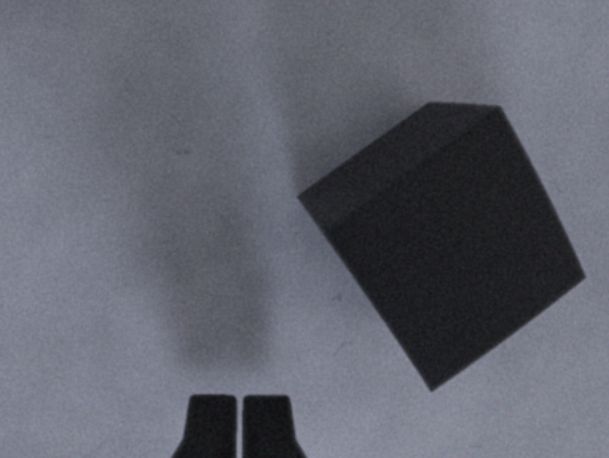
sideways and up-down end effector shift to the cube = Right 0.032 m / up 0.047 m
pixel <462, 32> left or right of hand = Right
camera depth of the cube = 0.086 m
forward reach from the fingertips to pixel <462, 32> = 0.019 m
